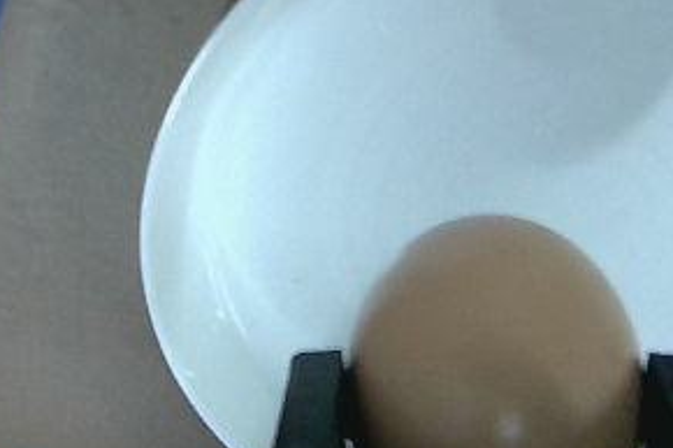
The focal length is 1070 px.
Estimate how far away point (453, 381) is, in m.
0.14
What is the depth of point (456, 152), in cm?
22.4
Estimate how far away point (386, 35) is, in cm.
21.0
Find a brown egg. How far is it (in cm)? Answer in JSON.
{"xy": [493, 347], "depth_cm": 13.9}
